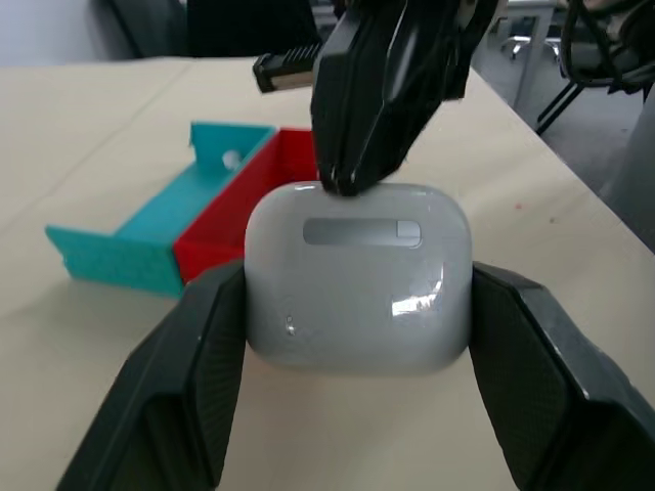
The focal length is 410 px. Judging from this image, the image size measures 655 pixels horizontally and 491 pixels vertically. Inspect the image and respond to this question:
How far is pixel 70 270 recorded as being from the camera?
9.58 inches

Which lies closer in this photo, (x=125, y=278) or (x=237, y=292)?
(x=237, y=292)

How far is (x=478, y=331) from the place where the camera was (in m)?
0.090

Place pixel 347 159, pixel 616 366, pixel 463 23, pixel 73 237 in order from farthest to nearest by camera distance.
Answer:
pixel 73 237, pixel 463 23, pixel 347 159, pixel 616 366

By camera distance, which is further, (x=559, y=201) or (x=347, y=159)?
(x=559, y=201)

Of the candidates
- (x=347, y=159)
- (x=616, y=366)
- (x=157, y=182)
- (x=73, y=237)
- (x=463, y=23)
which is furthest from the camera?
(x=157, y=182)

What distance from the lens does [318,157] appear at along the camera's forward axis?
0.092 meters

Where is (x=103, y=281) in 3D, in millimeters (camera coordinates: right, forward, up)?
(-133, 238, -21)

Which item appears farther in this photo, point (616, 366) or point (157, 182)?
point (157, 182)

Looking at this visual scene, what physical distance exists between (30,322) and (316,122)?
21.5 centimetres

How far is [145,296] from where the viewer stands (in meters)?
0.225

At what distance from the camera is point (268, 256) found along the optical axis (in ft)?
0.294

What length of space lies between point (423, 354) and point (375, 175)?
41 millimetres

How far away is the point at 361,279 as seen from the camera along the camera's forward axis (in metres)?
0.087

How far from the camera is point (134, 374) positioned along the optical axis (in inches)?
2.45

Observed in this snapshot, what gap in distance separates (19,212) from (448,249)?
1.204 feet

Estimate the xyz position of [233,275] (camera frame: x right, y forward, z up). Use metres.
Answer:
(-0.020, 0.088, -0.006)

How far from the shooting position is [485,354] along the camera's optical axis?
8.5 centimetres

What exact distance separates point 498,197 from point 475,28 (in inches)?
7.86

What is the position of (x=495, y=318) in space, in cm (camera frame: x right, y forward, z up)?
(3.4, 8.1, -1.5)

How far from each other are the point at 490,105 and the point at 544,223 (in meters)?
0.243

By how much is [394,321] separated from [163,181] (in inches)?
12.48

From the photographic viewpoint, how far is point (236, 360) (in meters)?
0.085
